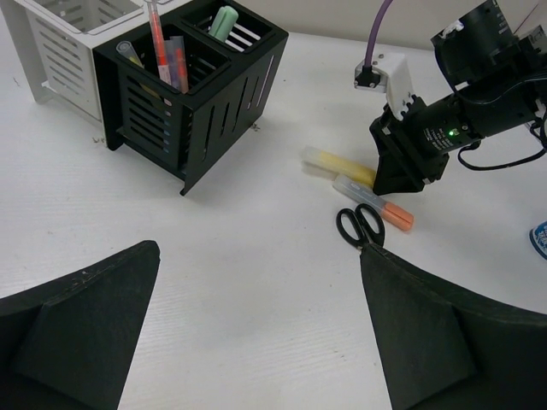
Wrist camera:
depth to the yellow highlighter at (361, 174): 45.6cm.
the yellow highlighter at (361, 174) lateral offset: Right: 13.0cm.
